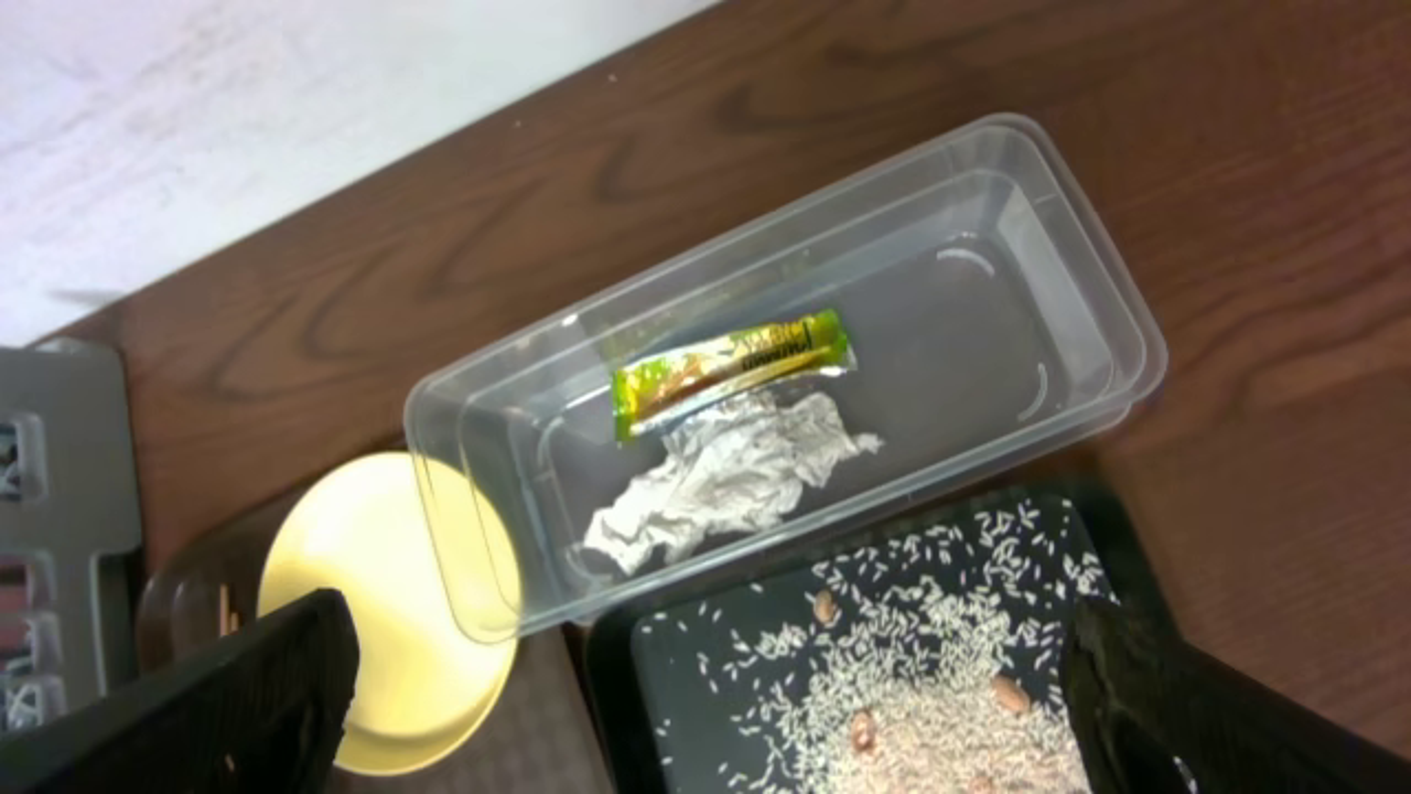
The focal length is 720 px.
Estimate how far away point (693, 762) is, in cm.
38.3
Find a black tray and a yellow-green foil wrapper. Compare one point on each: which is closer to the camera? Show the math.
Black tray: pixel (1099, 532), depth ≈ 34.7 cm
Yellow-green foil wrapper: pixel (684, 378), depth ≈ 39.8 cm
Comparison: 34.7 < 39.8
Closer: black tray
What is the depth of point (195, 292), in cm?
54.8
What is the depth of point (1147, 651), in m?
0.076
